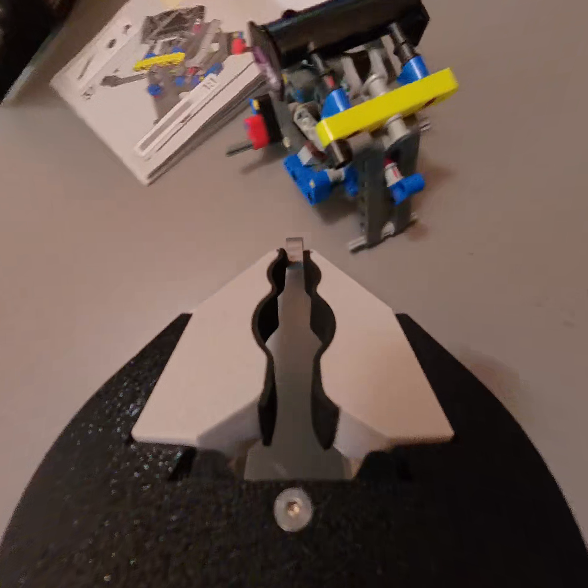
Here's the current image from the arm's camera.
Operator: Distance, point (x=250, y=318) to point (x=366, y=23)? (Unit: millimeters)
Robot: Roughly 113 mm.
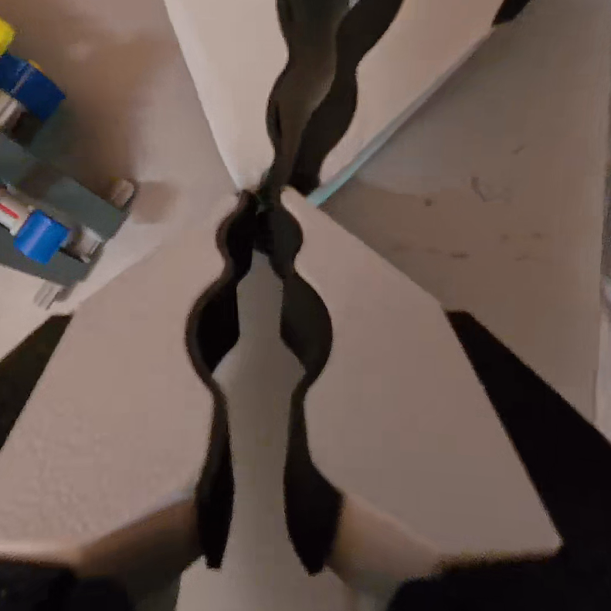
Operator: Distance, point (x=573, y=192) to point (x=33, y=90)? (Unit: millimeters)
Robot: Roughly 135 mm.
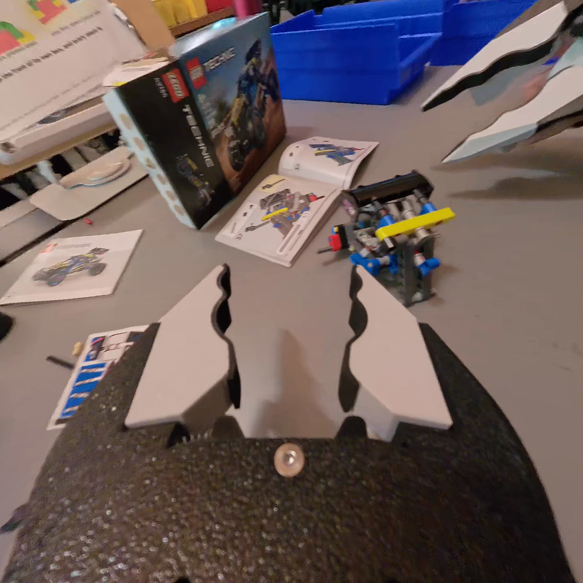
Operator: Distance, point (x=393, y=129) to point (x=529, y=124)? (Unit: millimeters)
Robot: Roughly 219 mm.
